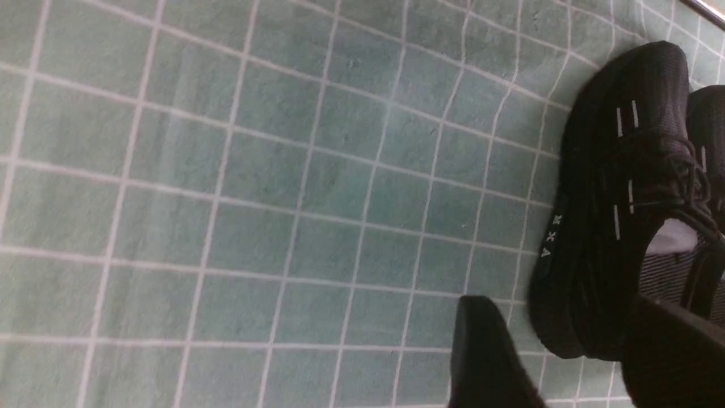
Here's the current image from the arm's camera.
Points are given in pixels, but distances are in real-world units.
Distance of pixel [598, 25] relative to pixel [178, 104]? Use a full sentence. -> Pixel [598, 25] lies at a distance from pixel [178, 104] of about 35.1 centimeters.
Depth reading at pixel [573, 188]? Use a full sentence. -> Pixel [573, 188] is at a depth of 40.8 centimeters.
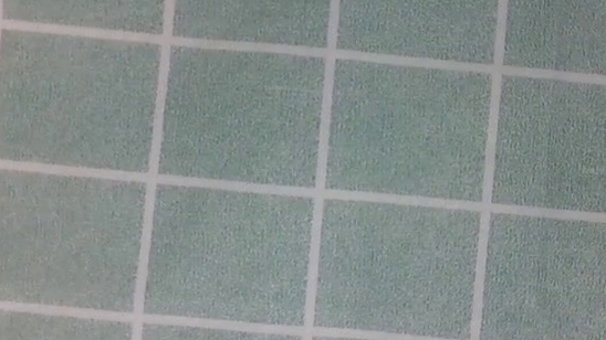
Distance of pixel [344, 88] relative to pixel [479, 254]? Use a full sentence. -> Pixel [344, 88] lies at a distance from pixel [479, 254] of about 6.2 centimeters.
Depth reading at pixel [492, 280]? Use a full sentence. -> Pixel [492, 280] is at a depth of 28.4 centimeters.
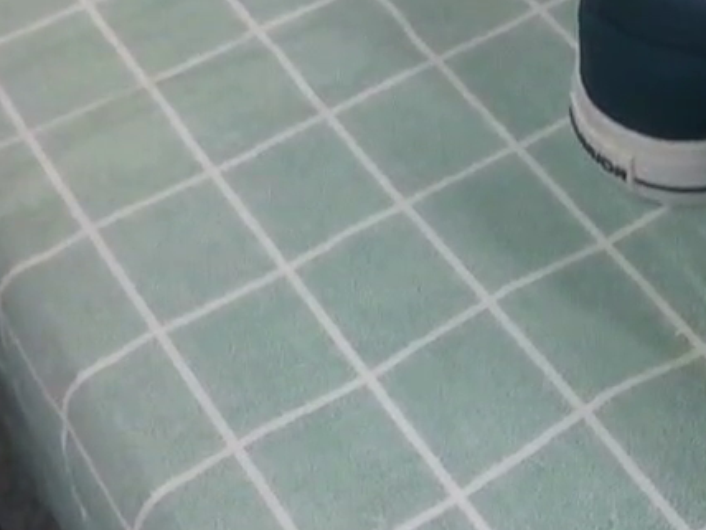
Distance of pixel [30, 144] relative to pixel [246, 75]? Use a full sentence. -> Pixel [30, 144] lies at a distance from pixel [246, 75] of about 6.9 centimeters.
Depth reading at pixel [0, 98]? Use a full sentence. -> Pixel [0, 98] is at a depth of 50.5 centimeters.
